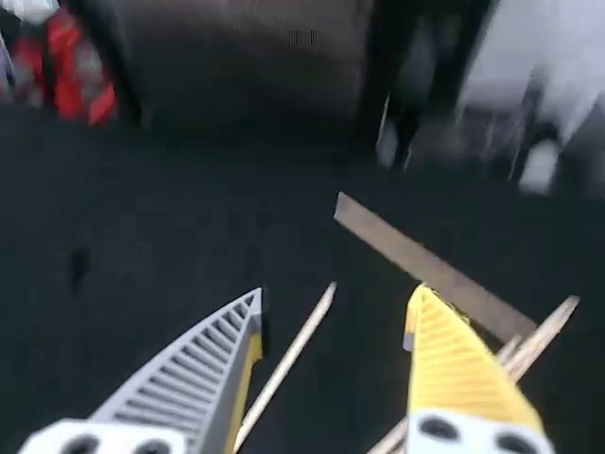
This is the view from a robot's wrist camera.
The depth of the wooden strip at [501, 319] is 12.8 in.
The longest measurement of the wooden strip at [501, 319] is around 6.9 in.
